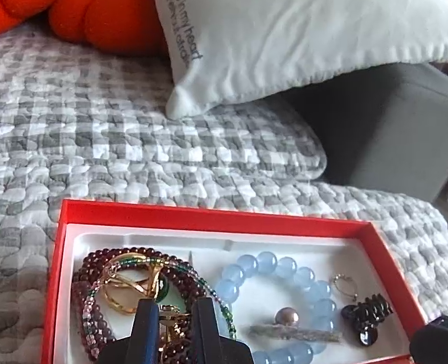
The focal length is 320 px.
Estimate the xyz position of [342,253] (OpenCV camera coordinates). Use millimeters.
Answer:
(72, 42, 218)

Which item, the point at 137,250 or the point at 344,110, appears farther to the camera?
the point at 344,110

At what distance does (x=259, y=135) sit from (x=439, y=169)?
253 millimetres

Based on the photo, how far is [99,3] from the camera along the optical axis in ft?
1.636

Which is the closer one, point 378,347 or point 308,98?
point 378,347

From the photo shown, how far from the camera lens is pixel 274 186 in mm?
345

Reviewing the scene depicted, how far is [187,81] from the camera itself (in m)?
0.397

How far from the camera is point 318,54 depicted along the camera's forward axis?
0.382m

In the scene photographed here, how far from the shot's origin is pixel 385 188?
1.446 feet

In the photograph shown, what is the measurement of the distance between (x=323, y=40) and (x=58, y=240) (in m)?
0.338

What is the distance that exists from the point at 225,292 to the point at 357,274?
0.284ft

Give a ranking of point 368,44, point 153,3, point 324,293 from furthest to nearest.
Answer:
1. point 153,3
2. point 368,44
3. point 324,293

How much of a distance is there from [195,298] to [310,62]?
306mm

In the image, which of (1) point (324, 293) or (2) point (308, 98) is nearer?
(1) point (324, 293)

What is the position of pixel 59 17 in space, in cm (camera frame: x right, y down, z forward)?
(-25.9, -27.4, 53.3)

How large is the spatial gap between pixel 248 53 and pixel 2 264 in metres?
0.307

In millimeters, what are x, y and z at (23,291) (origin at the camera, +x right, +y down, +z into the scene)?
(-109, 59, 181)

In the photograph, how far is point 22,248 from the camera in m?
0.202

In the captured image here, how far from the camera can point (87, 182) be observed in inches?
10.65

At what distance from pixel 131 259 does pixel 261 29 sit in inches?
11.86

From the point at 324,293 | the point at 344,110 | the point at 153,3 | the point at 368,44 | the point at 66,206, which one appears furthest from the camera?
the point at 153,3

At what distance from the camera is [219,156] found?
38.4 centimetres

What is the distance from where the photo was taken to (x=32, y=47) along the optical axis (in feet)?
1.720
